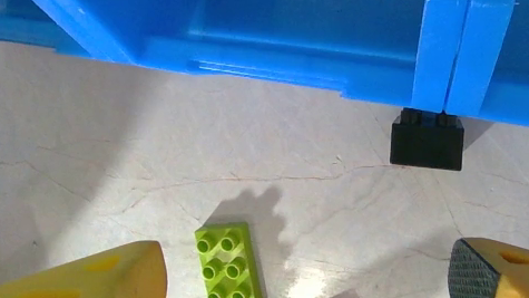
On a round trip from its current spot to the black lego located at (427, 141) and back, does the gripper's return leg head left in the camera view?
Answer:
yes
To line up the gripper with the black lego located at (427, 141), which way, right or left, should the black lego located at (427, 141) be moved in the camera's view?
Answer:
left
